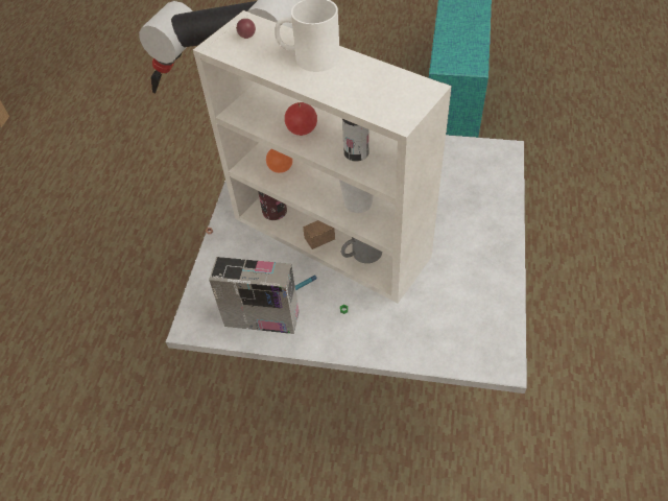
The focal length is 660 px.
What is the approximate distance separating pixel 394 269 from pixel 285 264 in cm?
24.6

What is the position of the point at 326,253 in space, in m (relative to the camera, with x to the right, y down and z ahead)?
(-0.020, 0.007, 1.650)

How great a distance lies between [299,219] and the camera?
1.722 metres

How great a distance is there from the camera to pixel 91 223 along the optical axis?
2.696m

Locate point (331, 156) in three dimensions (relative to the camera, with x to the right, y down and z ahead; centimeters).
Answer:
(-0.6, -19.7, 137.8)

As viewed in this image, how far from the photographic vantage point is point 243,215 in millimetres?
1740

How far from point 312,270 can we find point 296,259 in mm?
55

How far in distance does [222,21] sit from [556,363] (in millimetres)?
1512

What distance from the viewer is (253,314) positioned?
1.488 m

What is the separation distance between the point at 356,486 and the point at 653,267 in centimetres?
136.2

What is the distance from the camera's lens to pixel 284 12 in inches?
59.54

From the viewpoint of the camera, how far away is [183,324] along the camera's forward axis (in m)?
1.561

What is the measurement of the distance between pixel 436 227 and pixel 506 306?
28.6 centimetres

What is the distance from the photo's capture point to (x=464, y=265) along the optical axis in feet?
5.342

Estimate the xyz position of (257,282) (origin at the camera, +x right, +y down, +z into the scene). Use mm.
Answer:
(-162, 67, 1391)

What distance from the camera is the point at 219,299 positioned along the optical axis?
1.456 meters

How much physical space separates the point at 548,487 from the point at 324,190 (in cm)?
115.1

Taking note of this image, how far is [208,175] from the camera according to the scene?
283.5cm
